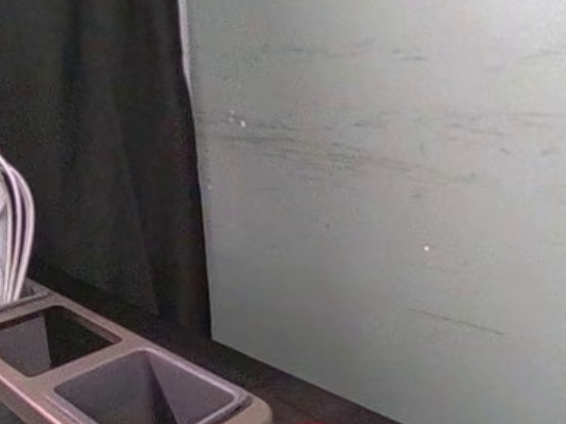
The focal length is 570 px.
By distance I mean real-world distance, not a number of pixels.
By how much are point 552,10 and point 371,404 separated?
22.63 inches

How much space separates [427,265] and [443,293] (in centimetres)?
4.0

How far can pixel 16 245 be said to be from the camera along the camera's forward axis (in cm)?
27.7

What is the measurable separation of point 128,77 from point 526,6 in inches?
22.40

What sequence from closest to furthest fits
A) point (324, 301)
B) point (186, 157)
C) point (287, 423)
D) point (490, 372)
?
point (287, 423)
point (490, 372)
point (324, 301)
point (186, 157)

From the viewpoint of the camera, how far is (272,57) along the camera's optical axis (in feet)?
2.734

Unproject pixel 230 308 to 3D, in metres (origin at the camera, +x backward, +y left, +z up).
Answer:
(-1.019, 0.094, -0.175)

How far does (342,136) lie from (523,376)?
380mm

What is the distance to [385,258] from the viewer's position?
778mm

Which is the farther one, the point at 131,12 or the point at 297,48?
the point at 131,12

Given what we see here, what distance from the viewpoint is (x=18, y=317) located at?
27.7 centimetres

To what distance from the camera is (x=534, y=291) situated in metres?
0.653

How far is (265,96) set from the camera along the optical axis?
858 millimetres

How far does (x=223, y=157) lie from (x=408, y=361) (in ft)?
1.422

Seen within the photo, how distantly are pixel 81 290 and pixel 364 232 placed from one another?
40.0 cm

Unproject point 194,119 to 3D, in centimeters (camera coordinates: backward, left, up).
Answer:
(-97.1, 15.0, 15.6)

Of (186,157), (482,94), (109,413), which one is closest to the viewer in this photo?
(109,413)

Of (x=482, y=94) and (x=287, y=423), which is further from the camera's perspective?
(x=482, y=94)

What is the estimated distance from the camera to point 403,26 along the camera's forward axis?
693 millimetres

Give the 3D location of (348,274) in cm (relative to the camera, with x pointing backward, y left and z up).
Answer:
(-82.5, -9.4, -9.1)

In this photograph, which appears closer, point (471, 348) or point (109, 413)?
point (109, 413)

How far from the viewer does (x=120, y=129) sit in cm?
90.1

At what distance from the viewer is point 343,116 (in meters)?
0.776
